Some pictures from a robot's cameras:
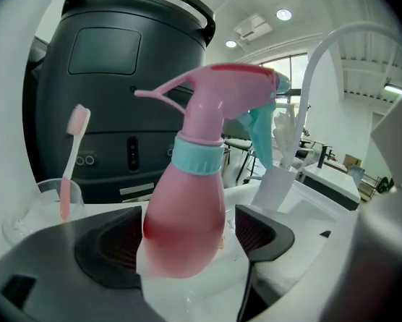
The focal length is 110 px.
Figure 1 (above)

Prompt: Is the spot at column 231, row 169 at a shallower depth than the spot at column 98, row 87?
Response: No.

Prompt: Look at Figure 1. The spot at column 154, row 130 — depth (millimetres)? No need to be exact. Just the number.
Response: 271

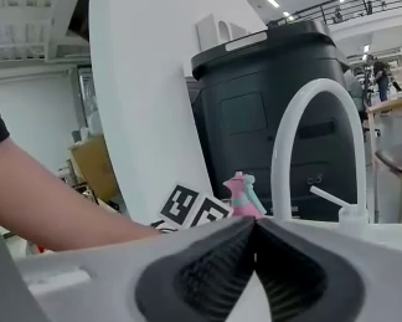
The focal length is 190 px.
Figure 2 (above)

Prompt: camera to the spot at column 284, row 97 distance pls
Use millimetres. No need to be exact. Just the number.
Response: 501

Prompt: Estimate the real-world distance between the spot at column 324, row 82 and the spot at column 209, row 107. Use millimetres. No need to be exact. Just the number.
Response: 531

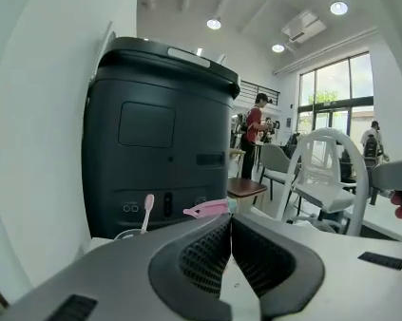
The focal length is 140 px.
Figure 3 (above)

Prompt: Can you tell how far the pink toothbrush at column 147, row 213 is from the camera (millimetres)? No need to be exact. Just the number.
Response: 309

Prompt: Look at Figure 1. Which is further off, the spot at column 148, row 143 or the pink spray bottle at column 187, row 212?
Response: spot at column 148, row 143

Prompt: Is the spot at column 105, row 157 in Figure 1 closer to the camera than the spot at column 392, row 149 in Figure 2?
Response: Yes.

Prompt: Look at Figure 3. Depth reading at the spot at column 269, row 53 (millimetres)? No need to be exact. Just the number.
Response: 5244

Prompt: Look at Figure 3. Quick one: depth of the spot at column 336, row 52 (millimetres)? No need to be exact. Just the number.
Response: 2864

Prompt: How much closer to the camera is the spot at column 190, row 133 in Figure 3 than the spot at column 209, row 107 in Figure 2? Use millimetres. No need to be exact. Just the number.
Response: 198

